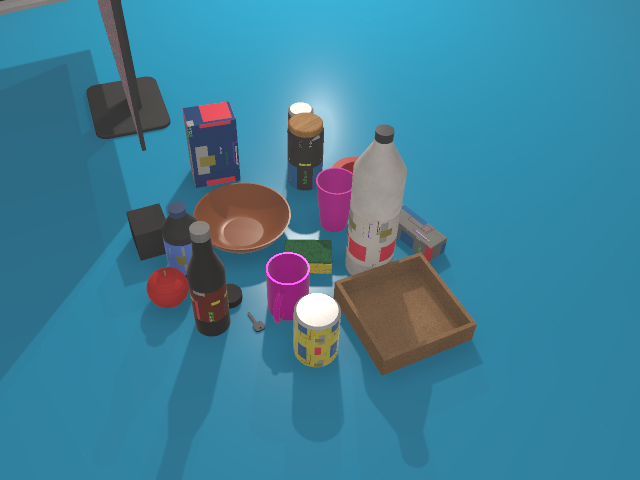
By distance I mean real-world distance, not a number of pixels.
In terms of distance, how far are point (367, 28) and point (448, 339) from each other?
3.614 ft

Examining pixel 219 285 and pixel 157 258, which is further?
pixel 157 258

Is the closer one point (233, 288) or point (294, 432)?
point (294, 432)

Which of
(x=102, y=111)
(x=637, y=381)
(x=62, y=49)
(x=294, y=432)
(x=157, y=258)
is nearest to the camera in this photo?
(x=294, y=432)

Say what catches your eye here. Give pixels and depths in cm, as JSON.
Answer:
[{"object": "can", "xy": [316, 329], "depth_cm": 99.8}, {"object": "monitor", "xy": [112, 95], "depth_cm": 158.3}]

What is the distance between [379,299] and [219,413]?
0.349 m

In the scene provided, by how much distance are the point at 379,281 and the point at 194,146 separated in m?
0.454

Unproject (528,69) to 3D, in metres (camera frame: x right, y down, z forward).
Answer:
(0.555, -0.454, 1.741)

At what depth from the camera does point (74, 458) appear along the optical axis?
3.135 ft

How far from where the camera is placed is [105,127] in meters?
1.493

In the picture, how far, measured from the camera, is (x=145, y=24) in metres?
1.847

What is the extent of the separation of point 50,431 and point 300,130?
2.242 ft

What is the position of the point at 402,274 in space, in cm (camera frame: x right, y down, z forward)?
(15.3, 6.4, 121.4)

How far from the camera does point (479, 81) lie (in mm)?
1693

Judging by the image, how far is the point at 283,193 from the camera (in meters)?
1.370

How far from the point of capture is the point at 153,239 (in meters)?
1.203

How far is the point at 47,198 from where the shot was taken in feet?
4.390

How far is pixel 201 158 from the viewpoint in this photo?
1323mm
